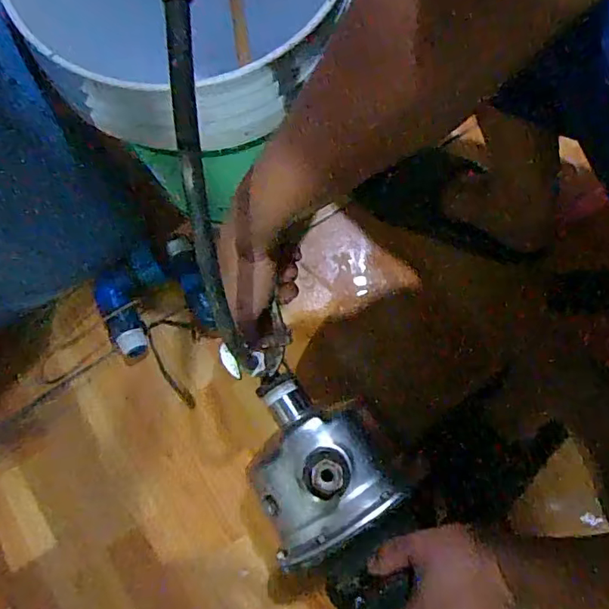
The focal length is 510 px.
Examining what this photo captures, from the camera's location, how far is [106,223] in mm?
617

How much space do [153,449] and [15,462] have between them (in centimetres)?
17.4

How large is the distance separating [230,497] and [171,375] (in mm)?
166

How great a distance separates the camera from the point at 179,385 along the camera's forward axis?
64.7 cm

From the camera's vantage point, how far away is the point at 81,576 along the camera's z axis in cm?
60.1

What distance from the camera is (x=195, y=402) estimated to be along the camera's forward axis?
2.106 ft

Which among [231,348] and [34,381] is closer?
[231,348]

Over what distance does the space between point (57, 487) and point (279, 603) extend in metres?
0.301

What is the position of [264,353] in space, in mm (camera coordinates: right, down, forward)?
(-37, 45, 467)

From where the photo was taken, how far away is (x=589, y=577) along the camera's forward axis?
0.326 meters

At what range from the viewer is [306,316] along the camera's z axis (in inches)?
25.92

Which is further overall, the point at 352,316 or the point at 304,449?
the point at 352,316

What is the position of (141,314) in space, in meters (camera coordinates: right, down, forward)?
(-0.207, 0.013, 0.655)

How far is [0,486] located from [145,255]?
1.098 feet

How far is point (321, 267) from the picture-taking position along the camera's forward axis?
2.215 feet

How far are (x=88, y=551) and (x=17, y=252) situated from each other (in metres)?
0.357

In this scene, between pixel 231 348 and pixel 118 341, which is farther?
pixel 118 341

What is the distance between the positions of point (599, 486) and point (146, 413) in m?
0.490

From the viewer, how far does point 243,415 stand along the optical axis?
630mm

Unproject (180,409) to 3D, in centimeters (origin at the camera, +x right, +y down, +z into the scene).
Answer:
(-15.5, 13.0, 64.0)

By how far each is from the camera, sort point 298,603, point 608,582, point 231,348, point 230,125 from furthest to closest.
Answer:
1. point 298,603
2. point 231,348
3. point 230,125
4. point 608,582

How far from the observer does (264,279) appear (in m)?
0.408

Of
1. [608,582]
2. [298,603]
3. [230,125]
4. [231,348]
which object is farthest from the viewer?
[298,603]
